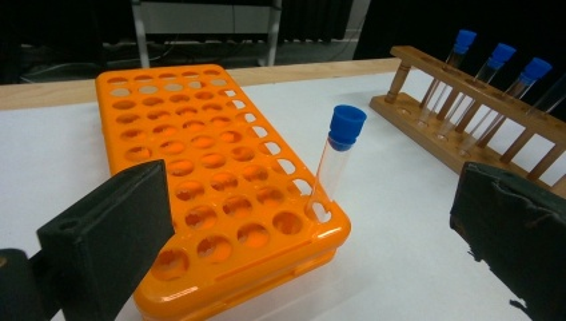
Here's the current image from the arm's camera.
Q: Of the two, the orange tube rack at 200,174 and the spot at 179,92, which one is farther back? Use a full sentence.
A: Of the orange tube rack at 200,174 and the spot at 179,92, the one with the larger depth is the spot at 179,92.
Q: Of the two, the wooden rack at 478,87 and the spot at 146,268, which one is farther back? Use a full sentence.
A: Of the wooden rack at 478,87 and the spot at 146,268, the one with the larger depth is the wooden rack at 478,87.
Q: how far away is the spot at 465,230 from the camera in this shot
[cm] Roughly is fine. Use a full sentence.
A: The camera sees the spot at 465,230 at a depth of 8 cm.
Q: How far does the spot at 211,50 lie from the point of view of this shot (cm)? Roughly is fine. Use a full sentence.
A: The spot at 211,50 has a depth from the camera of 204 cm.
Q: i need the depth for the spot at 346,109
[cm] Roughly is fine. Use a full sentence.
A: The distance from the camera to the spot at 346,109 is 15 cm.
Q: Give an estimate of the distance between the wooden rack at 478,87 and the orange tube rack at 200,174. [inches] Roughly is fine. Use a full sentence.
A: Taking depth into account, the wooden rack at 478,87 and the orange tube rack at 200,174 are 11 in apart.
